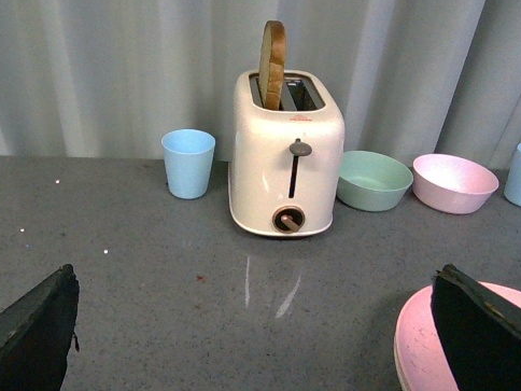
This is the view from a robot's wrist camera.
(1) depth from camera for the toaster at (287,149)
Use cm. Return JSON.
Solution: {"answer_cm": 47.8}
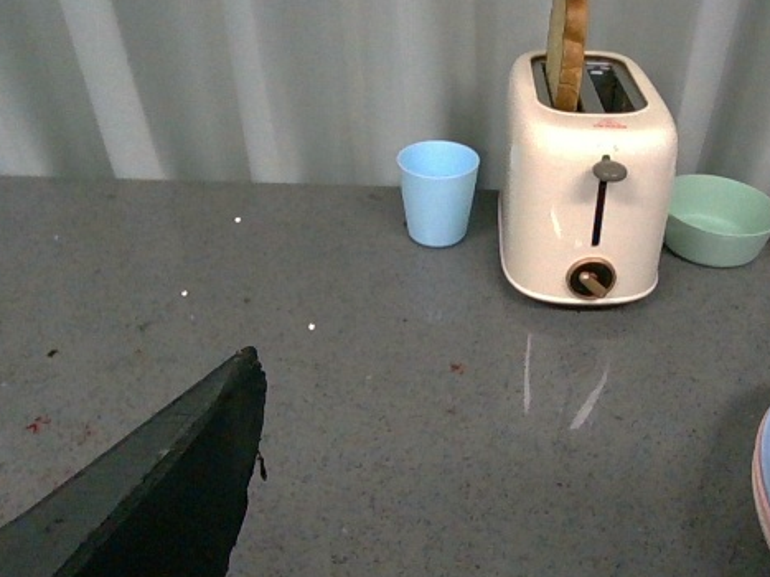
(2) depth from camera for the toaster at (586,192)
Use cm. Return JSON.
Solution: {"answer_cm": 48.9}
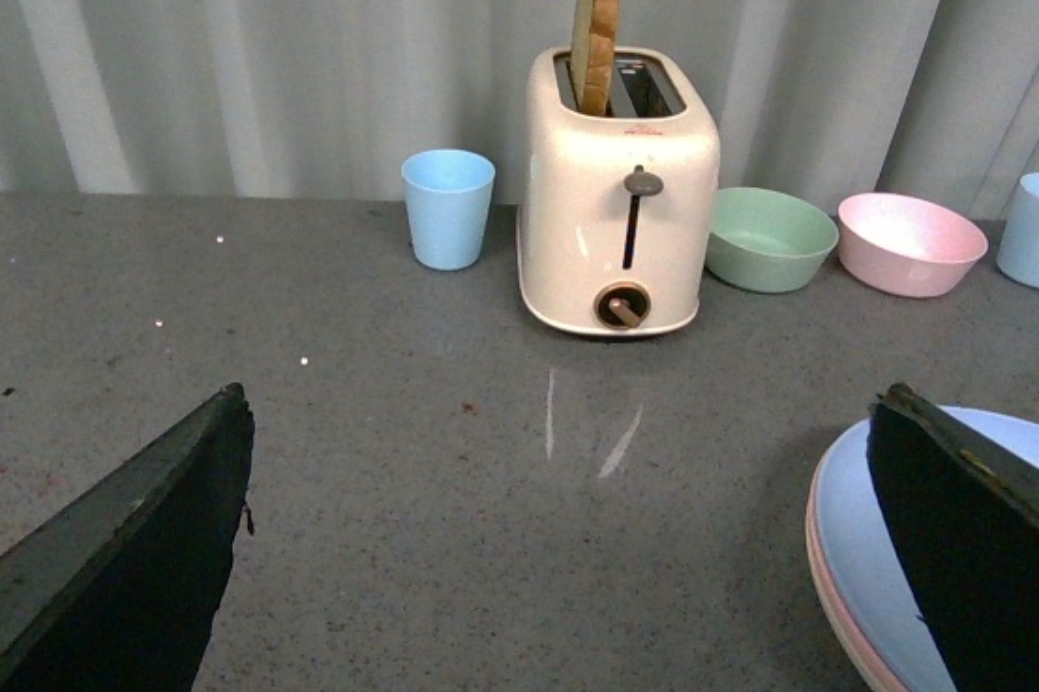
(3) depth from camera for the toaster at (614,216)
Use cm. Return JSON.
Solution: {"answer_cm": 49.3}
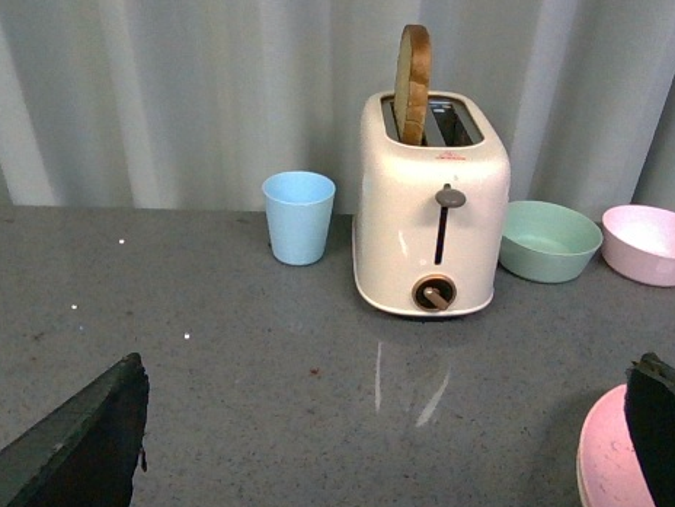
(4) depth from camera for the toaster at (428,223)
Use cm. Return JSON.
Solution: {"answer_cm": 49.1}
